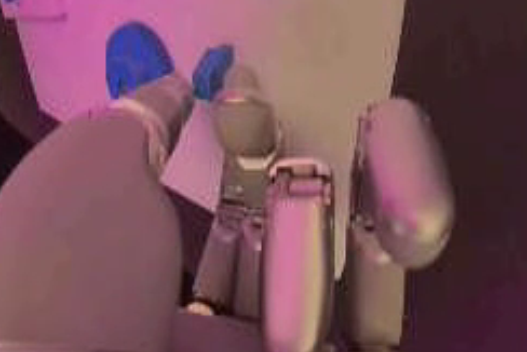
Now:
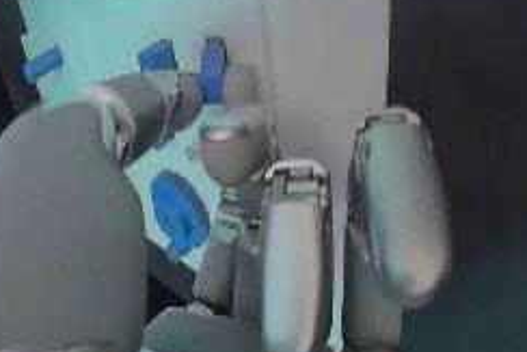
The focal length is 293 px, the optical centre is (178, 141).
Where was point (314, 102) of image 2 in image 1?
out of view
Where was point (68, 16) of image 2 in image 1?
out of view
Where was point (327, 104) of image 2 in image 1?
out of view
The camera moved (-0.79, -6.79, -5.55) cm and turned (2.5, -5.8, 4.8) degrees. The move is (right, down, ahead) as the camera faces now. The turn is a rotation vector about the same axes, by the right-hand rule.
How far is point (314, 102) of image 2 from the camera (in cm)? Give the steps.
Match in image 1: out of view, so can't triangulate
Depth by eye ≈ 13.2 cm
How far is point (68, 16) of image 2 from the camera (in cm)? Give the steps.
Match in image 1: out of view, so can't triangulate
Depth by eye ≈ 23.8 cm
